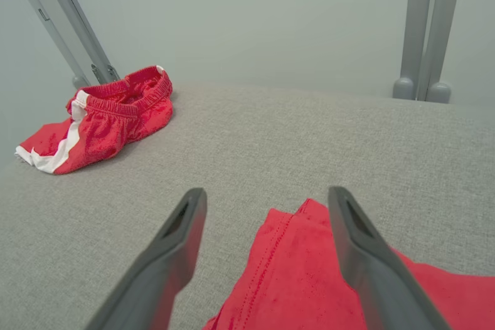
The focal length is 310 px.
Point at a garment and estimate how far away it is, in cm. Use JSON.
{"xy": [120, 110], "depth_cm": 38.8}
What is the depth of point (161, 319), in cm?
6.9
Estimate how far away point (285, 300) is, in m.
0.183
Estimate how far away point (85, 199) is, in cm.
35.5
